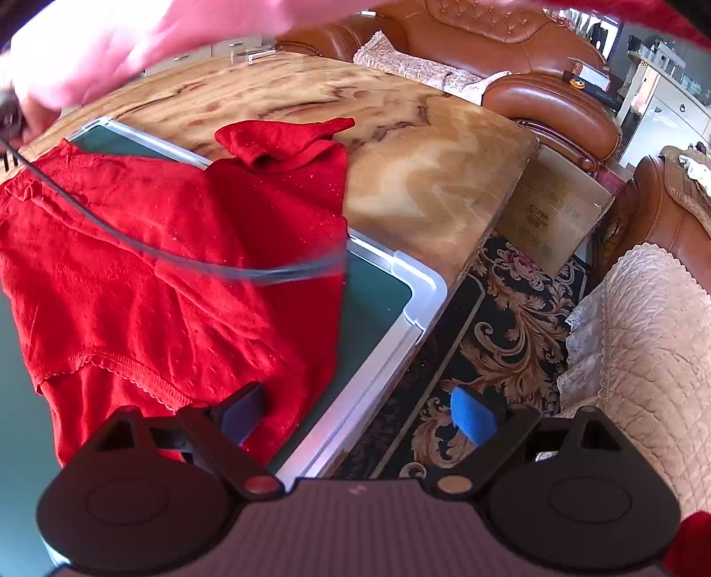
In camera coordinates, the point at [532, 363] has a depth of 78.1 cm.
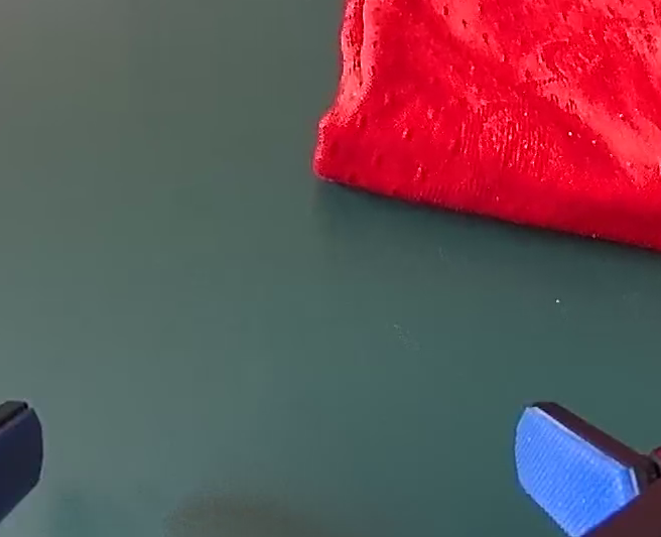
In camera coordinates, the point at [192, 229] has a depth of 21.5 cm.
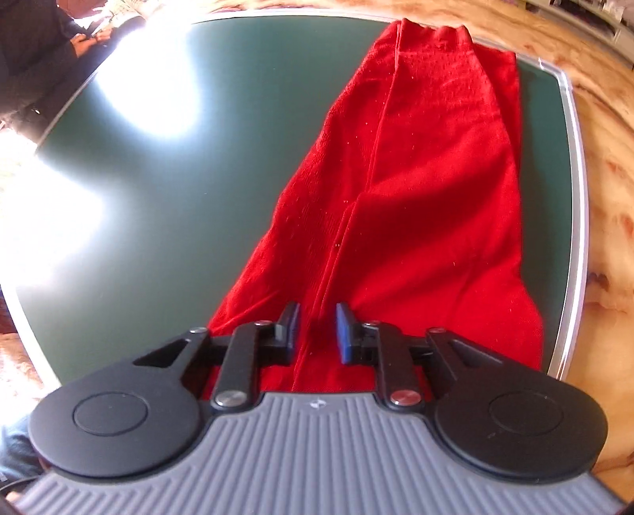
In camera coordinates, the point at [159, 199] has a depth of 24.1 cm.
